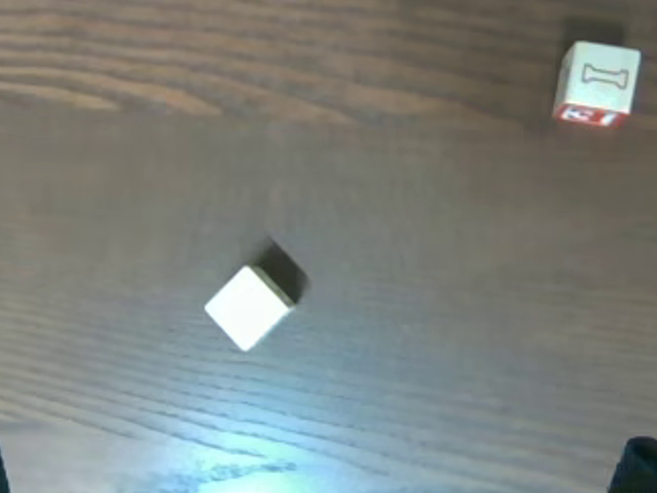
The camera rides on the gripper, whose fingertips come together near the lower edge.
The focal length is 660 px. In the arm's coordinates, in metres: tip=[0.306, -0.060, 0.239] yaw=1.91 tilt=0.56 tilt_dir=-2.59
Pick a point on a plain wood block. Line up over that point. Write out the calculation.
Plain wood block: at (248, 307)
Spot straight below the gripper: (361, 345)
Offset right in the image ≈ -0.054 m
Offset up in the image ≈ 0.019 m
Image right, in the arm's axes = (cos(yaw), sin(yaw)) = (cos(1.91), sin(1.91)) = (-0.333, 0.943)
Image up, in the arm's axes = (-sin(yaw), cos(yaw)) = (-0.943, -0.333)
Move = offset right × image right + offset up × image up = -0.054 × (-0.333, 0.943) + 0.019 × (-0.943, -0.333) = (0.000, -0.057) m
Target = tip + move = (0.306, -0.060) + (0.000, -0.057) = (0.306, -0.117) m
Distance to move = √(0.000² + (-0.057)²) = 0.057 m
Lined up already (within 0.02 m)? 0.057 ≥ 0.02, so no
